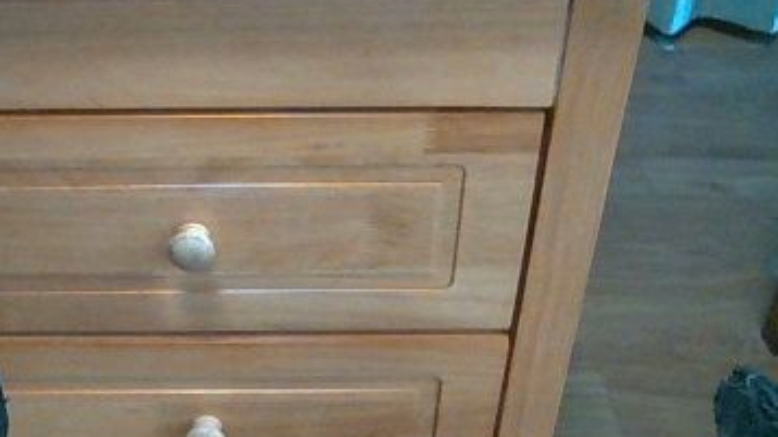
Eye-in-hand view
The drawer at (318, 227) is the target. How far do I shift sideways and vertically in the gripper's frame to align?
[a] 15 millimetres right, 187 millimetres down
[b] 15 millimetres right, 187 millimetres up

a

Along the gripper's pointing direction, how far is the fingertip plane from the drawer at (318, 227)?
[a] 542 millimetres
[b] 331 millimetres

b

